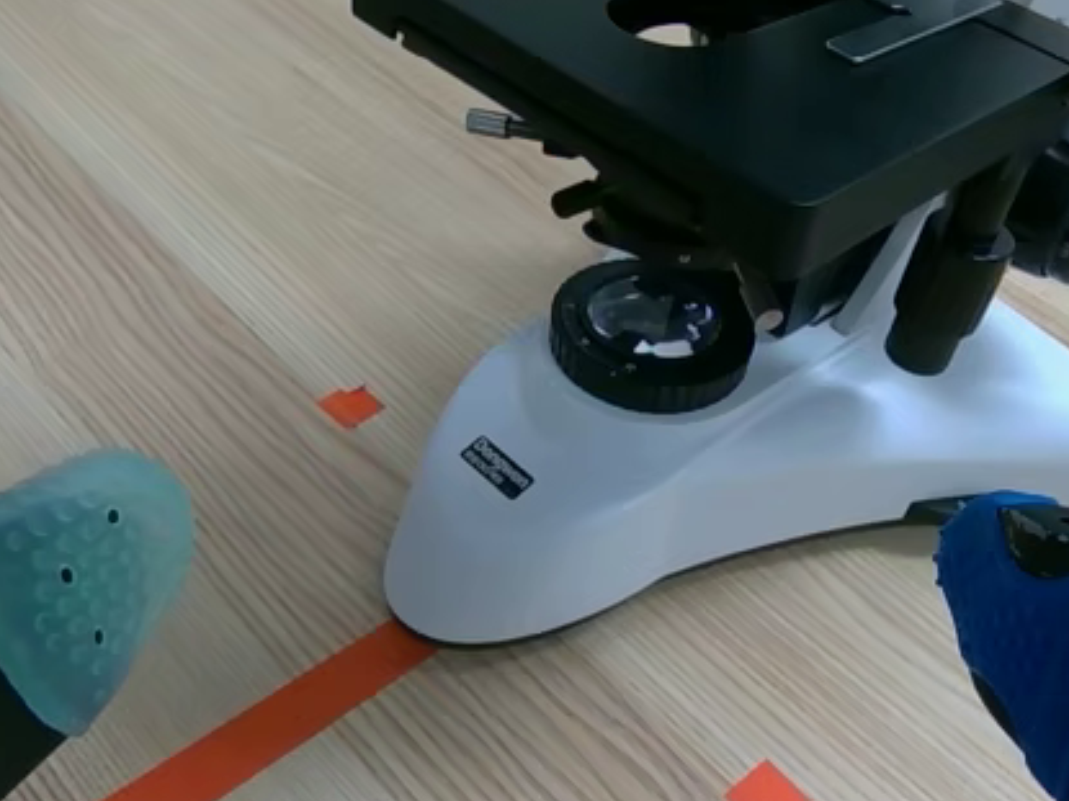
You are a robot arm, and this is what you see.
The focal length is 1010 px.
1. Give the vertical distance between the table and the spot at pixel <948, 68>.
It's 0.185 meters up.
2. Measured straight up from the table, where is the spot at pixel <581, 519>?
It's 0.056 meters up.
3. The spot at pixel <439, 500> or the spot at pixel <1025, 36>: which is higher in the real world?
The spot at pixel <1025, 36> is higher.
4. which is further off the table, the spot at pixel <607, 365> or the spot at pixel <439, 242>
The spot at pixel <607, 365> is higher.
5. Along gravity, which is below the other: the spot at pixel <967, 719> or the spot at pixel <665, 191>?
It's the spot at pixel <967, 719>.
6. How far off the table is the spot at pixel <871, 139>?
Its height is 0.183 meters.
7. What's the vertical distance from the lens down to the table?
It's 0.276 meters up.
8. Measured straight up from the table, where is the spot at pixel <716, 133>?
Its height is 0.183 meters.
